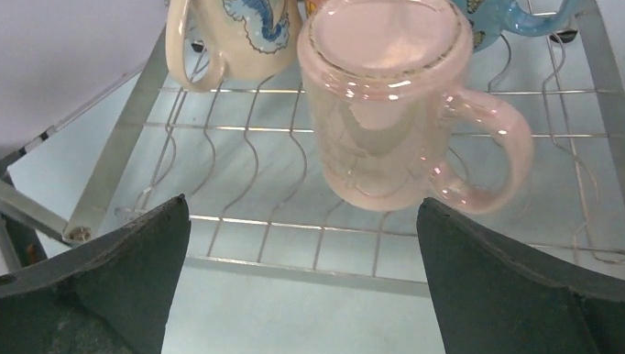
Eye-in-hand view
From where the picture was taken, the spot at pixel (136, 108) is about 13.5 in away.
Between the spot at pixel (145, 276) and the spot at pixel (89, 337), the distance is 1.1 in.
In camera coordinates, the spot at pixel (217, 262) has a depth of 12.7 in.
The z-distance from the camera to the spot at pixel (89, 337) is 3.2 in.
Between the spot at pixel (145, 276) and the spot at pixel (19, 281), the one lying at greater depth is the spot at pixel (145, 276).
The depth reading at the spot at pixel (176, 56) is 11.4 in.
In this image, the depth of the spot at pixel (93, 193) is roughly 11.8 in.
